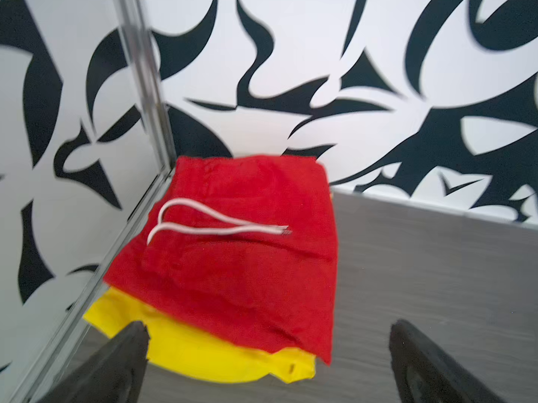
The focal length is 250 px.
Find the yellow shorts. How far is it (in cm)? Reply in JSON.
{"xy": [208, 352], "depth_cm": 29.3}
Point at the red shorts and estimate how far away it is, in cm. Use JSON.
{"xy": [239, 258], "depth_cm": 34.1}
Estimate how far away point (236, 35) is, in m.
0.387
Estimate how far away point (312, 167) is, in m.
0.446
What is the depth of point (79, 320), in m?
0.333
